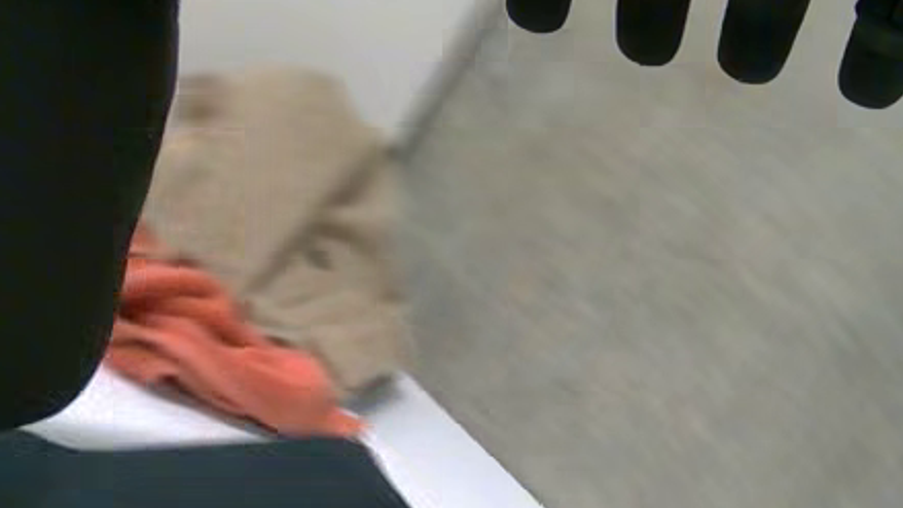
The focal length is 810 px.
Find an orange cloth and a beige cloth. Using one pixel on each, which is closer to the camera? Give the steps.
Orange cloth: pixel (210, 348), depth ≈ 47.2 cm
Beige cloth: pixel (272, 214), depth ≈ 62.3 cm
Comparison: 47.2 < 62.3
Answer: orange cloth
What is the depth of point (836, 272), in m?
0.633
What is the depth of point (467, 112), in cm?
89.4
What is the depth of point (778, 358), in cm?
64.5
